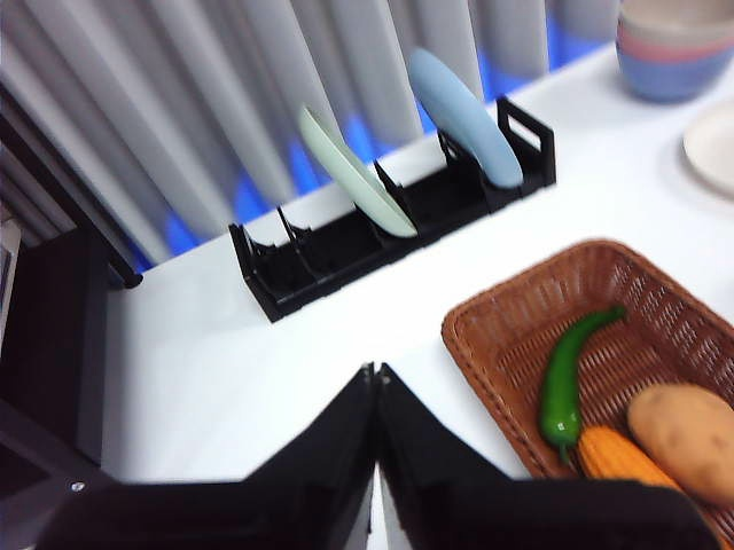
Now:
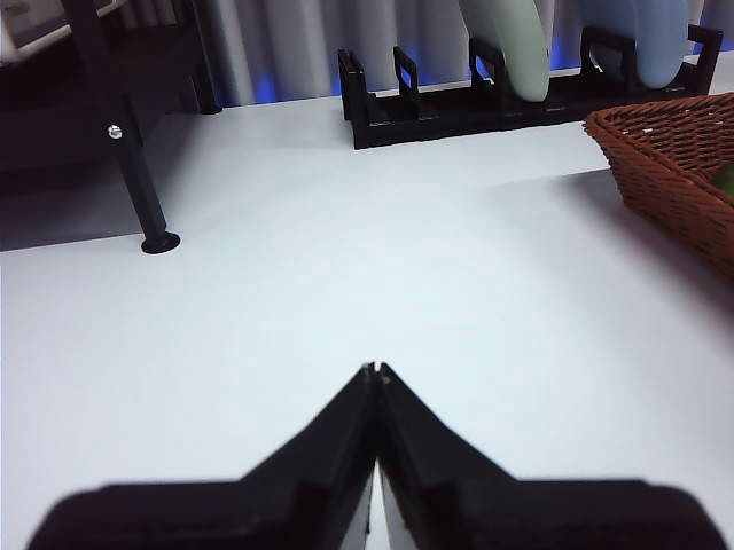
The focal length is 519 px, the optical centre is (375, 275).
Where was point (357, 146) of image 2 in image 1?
[270, 319]
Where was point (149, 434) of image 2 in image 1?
out of view
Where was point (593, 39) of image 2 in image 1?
[448, 144]
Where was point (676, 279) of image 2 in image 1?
[524, 462]
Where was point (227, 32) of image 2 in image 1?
[124, 216]
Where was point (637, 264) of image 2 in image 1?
[496, 449]
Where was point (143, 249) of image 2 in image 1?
hidden
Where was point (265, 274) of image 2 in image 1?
hidden
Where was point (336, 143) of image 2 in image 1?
[252, 316]
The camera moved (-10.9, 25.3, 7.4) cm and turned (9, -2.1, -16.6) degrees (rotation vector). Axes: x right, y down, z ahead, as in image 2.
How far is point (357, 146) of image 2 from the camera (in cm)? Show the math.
Match in image 1: (270, 319)
Lens distortion: small
Corrected for the turn = (270, 319) rotated by (-9, 2.1, 16.6) degrees = (267, 371)
Parallax in y = 371 - 146 = 225 px
Pixels from centre = 371 - 275 = 96 px
Depth = (focal length · move down - pixels from centre · move ahead) / parallax = (519 · 25.3 - 96 · 7.4) / 225 = (13130.7 - 710.4) / 225 = 12420.3 / 225 = 55.2 cm
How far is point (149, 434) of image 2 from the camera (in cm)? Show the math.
Match in image 1: out of view, so can't triangulate
Depth by eye ≈ 25.2 cm
